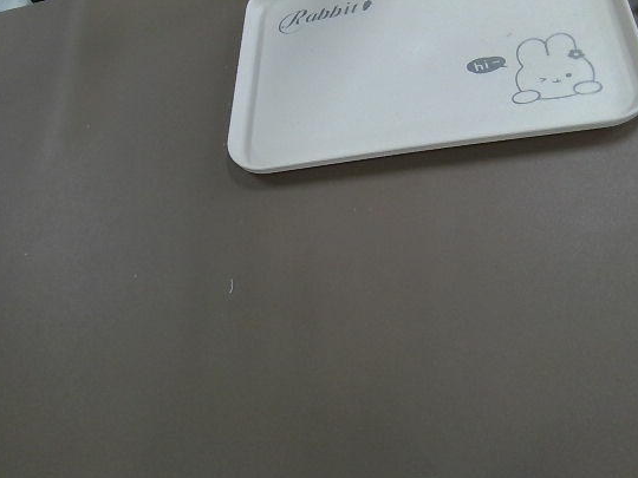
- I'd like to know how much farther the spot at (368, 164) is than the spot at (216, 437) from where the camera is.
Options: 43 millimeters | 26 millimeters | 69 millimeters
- 69 millimeters
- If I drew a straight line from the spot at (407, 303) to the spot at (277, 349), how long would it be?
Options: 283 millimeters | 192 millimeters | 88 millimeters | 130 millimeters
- 88 millimeters
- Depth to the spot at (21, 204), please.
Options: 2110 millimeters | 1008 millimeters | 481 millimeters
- 481 millimeters
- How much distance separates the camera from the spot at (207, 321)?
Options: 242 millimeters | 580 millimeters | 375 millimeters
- 375 millimeters
